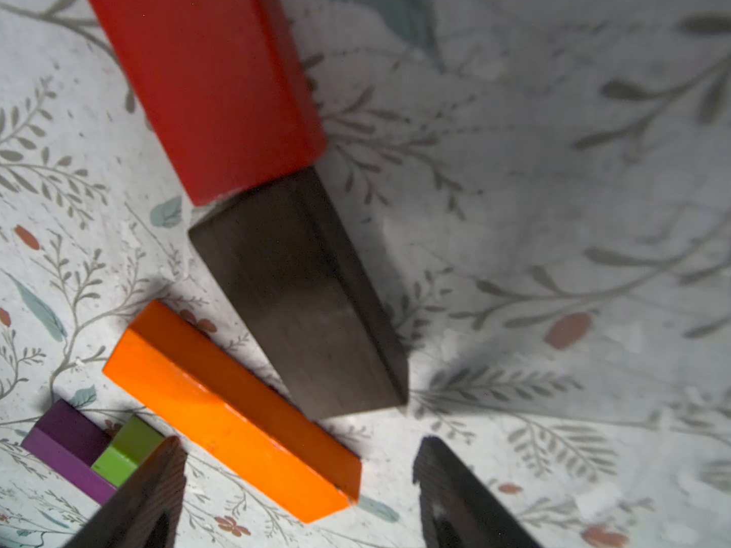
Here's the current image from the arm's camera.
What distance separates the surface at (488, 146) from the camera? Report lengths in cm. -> 7.0
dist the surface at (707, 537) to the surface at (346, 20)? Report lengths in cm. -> 16.1
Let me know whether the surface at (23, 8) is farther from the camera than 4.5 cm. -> yes
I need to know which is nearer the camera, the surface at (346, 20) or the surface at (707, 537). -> surface at (346, 20)
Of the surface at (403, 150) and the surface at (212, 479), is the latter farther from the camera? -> yes
